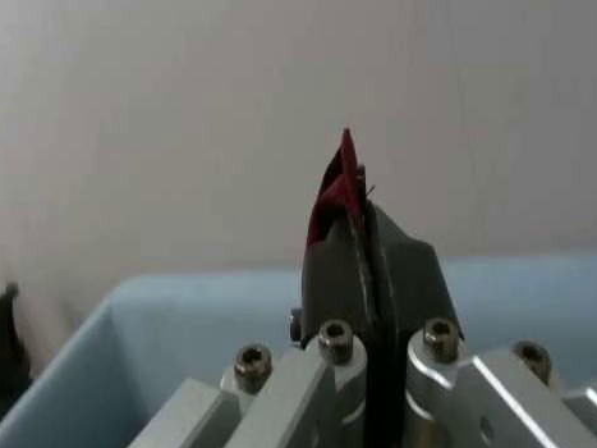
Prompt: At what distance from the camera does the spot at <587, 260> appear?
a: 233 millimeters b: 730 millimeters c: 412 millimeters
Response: c

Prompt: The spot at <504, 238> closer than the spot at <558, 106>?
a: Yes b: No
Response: b

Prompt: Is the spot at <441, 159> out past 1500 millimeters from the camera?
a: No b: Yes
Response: a

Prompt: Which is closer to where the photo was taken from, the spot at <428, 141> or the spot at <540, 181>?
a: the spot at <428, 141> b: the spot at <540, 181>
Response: b

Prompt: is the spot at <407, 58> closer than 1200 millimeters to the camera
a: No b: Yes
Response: b

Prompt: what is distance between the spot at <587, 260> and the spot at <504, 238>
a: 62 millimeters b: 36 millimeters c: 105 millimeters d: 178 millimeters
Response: d

